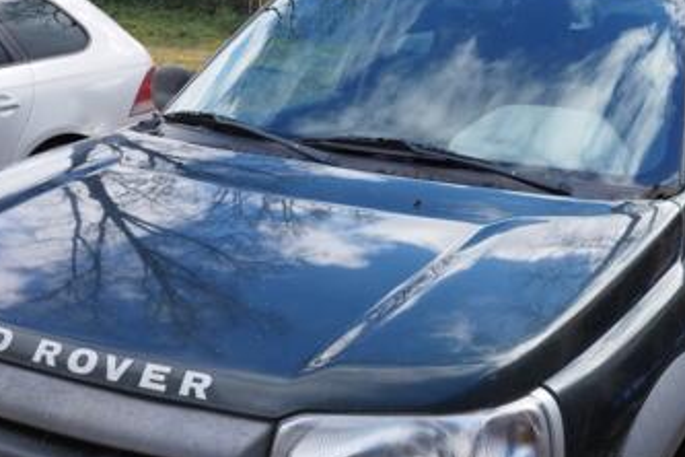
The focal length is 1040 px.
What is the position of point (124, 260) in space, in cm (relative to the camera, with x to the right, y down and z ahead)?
(-45, 7, 222)

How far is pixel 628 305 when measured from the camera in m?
2.17

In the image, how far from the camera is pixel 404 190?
8.43ft

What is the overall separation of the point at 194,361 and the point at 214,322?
126mm

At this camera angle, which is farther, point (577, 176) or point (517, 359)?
point (577, 176)

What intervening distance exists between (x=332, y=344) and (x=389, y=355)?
108 millimetres

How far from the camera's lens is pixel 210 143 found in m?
3.02

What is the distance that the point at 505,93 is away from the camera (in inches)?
113

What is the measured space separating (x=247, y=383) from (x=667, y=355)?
1006 millimetres

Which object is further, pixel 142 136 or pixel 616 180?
pixel 142 136

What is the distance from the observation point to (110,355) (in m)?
1.90

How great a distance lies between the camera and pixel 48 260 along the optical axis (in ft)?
7.43

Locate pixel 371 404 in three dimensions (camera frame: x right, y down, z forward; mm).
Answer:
(49, 303, 1775)

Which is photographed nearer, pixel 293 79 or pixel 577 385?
pixel 577 385

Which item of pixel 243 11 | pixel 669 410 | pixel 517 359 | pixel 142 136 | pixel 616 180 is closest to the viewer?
pixel 517 359

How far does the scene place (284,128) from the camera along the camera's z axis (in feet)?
9.90

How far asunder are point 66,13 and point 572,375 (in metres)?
4.76

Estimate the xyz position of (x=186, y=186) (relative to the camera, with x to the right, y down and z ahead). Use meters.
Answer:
(-0.38, -0.10, 2.63)

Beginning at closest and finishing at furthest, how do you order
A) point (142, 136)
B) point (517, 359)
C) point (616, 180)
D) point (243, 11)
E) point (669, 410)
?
point (517, 359)
point (669, 410)
point (616, 180)
point (142, 136)
point (243, 11)

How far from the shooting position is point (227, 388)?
5.91 ft

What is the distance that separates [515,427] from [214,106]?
1755mm

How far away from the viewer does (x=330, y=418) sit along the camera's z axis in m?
1.77

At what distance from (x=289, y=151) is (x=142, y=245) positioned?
2.32 feet
